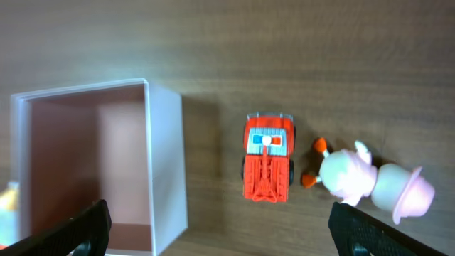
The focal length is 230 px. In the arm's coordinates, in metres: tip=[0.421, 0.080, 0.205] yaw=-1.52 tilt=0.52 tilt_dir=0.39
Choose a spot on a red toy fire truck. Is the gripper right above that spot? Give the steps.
Red toy fire truck: at (269, 135)
Where the gripper would land: (252, 169)
Gap right in the image ~ 0.017 m
Gap up in the image ~ 0.035 m
Image right, in the arm's axes = (cos(yaw), sin(yaw)) = (cos(-1.52), sin(-1.52)) = (0.051, -0.999)
Image up, in the arm's axes = (-sin(yaw), cos(yaw)) = (0.999, 0.051)
Move = gap right * image right + gap up * image up = 0.017 * (0.051, -0.999) + 0.035 * (0.999, 0.051) = (0.036, -0.015) m
Target = tip + move = (0.421, 0.080) + (0.036, -0.015) = (0.457, 0.065) m
Length of the move = sqrt(0.036**2 + (-0.015)**2) = 0.039 m
Lined up (within 0.02 m)? 0.039 >= 0.02, so no
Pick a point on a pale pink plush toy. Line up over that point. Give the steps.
Pale pink plush toy: at (400, 190)
Where the gripper would land: (252, 169)
Gap right in the image ~ 0.144 m
Gap up in the image ~ -0.019 m
Image right, in the arm's axes = (cos(yaw), sin(yaw)) = (cos(-1.52), sin(-1.52)) = (0.051, -0.999)
Image up, in the arm's axes = (-sin(yaw), cos(yaw)) = (0.999, 0.051)
Move = gap right * image right + gap up * image up = 0.144 * (0.051, -0.999) + (-0.019) * (0.999, 0.051) = (-0.012, -0.145) m
Target = tip + move = (0.421, 0.080) + (-0.012, -0.145) = (0.409, -0.065) m
Length of the move = sqrt((-0.012)**2 + (-0.145)**2) = 0.145 m
Lined up to begin with (within 0.02 m)? 0.145 >= 0.02, so no
